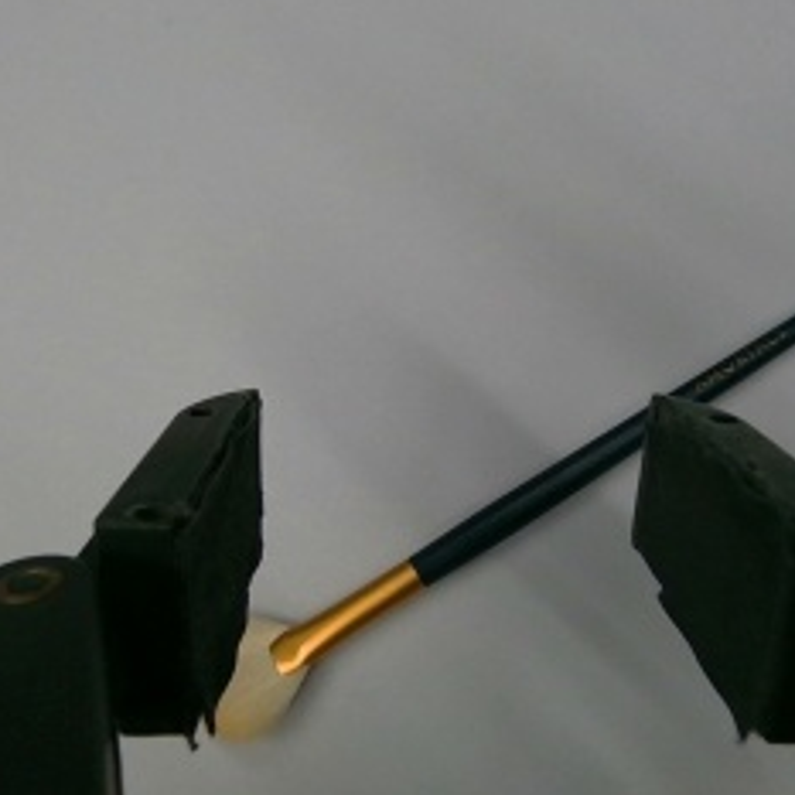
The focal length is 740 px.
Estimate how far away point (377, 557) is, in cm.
16.3
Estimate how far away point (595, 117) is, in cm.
18.3
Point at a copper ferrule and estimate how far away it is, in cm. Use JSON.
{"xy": [301, 646], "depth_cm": 15.6}
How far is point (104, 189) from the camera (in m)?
0.204
